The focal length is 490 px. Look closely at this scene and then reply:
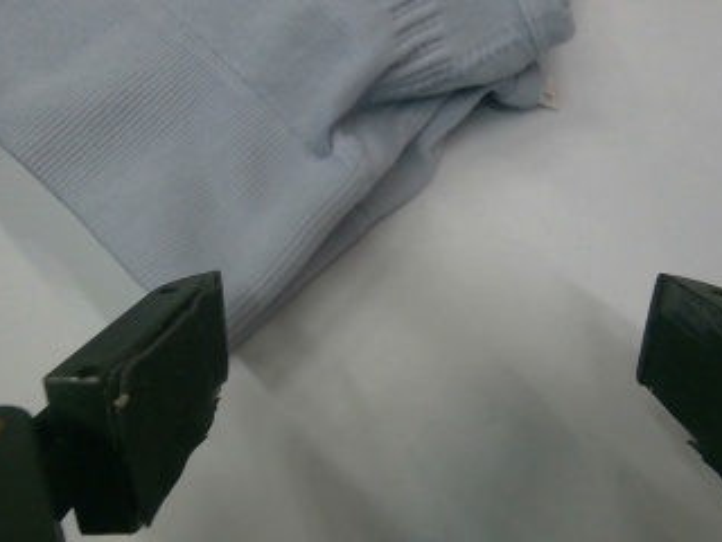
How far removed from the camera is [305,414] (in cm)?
11.8

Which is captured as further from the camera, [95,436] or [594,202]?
[594,202]

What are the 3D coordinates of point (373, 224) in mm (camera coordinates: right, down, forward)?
(4, -14, 149)

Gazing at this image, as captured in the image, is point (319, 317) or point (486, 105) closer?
point (319, 317)

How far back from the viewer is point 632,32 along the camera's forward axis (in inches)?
7.80

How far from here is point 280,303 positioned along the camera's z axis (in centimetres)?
13.4

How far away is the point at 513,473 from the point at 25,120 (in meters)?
0.158

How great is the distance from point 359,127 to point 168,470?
0.109 meters

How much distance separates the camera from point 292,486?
4.28 inches

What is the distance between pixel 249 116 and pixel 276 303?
5.8cm

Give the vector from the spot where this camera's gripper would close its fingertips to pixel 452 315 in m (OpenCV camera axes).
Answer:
(0.011, 0.005, 0.019)

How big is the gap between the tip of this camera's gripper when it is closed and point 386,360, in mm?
22

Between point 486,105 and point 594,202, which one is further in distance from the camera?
point 486,105

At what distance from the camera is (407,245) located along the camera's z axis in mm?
144

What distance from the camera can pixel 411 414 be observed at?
0.116 m

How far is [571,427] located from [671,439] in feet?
0.075

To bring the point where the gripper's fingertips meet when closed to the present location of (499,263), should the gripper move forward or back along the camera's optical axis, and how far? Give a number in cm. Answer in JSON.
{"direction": "forward", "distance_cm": 2.7}

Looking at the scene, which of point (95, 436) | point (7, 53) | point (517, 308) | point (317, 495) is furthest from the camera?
point (7, 53)

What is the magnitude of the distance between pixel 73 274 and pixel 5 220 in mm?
35

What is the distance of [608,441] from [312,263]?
87 millimetres

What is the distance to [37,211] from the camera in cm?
15.7

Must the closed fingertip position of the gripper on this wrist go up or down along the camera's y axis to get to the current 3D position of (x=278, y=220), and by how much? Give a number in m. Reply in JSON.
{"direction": "up", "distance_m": 0.020}

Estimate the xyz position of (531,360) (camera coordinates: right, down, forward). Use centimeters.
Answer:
(4.3, 2.3, 12.2)

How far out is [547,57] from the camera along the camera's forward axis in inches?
7.51

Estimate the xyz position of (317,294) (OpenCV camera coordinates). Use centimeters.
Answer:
(-1.2, 0.6, 13.6)

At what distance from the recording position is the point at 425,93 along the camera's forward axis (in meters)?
0.153

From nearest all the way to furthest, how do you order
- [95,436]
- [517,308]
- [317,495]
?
[95,436] < [317,495] < [517,308]
